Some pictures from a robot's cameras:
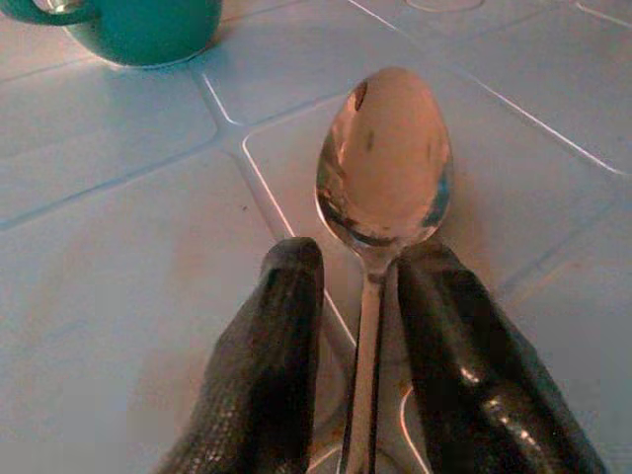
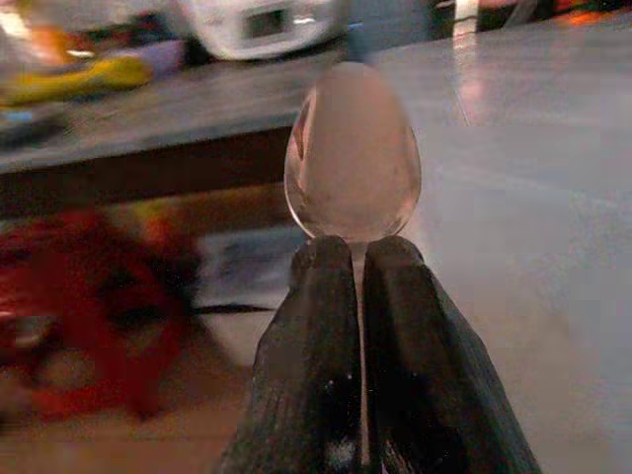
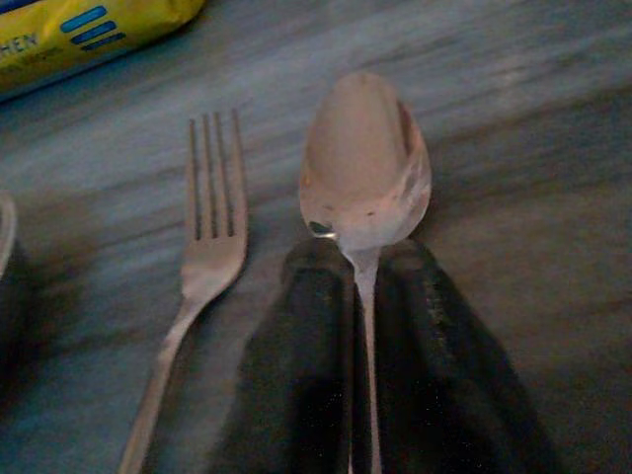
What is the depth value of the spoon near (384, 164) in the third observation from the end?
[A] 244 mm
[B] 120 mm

[B]

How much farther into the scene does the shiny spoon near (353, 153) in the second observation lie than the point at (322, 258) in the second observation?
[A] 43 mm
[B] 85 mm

[A]

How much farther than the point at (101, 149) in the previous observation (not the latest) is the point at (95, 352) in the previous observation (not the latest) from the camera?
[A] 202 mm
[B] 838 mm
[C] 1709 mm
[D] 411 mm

[D]

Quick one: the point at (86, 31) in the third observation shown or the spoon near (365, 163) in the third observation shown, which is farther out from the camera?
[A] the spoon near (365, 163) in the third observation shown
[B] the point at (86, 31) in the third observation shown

[B]

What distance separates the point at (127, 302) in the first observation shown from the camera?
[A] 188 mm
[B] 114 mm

[B]

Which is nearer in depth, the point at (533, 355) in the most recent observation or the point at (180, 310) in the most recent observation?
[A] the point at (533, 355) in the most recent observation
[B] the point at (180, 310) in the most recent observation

[A]

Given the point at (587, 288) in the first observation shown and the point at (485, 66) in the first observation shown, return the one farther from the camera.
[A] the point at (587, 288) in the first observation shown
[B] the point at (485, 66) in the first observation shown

[B]

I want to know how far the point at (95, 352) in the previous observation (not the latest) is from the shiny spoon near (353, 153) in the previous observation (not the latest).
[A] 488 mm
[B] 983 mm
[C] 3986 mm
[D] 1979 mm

[B]

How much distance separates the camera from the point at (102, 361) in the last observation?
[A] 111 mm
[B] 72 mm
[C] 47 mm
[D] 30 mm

[A]

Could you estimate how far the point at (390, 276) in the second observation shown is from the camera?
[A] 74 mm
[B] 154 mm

[A]

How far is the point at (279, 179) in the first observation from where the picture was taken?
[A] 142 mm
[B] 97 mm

[A]

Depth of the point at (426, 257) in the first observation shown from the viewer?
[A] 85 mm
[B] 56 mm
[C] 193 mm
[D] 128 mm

[A]

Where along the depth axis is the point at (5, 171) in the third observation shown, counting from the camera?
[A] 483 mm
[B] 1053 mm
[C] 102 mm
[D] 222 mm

[D]

